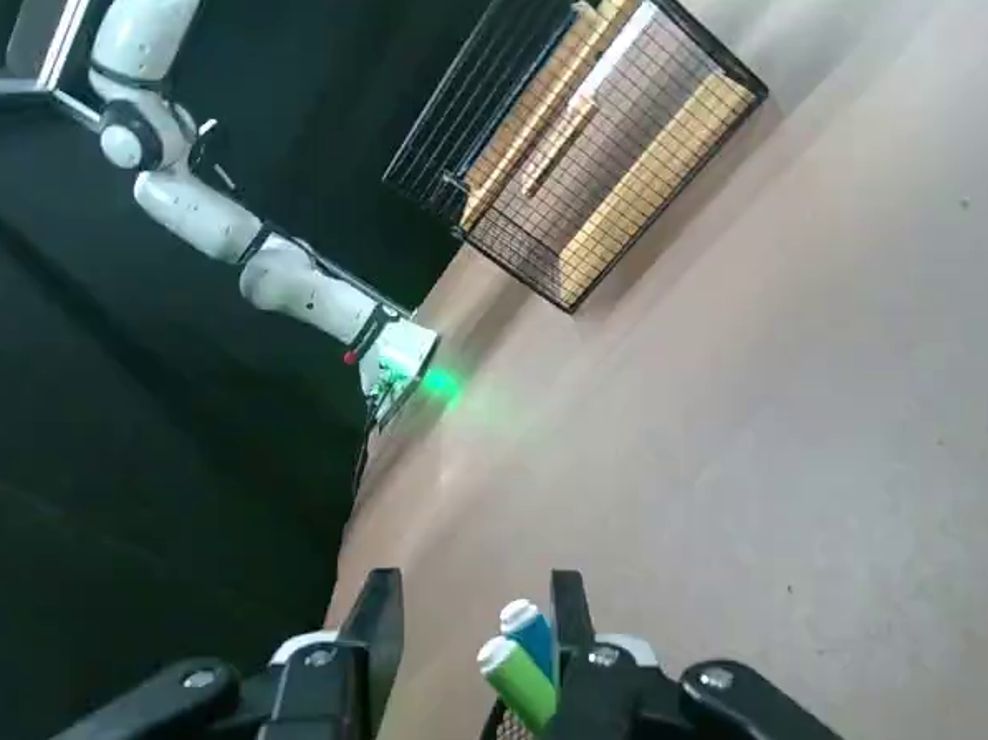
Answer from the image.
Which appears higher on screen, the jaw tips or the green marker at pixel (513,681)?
the jaw tips
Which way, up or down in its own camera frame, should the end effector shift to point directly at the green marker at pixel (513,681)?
down
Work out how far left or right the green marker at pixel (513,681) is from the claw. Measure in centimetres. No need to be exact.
right 1 centimetre
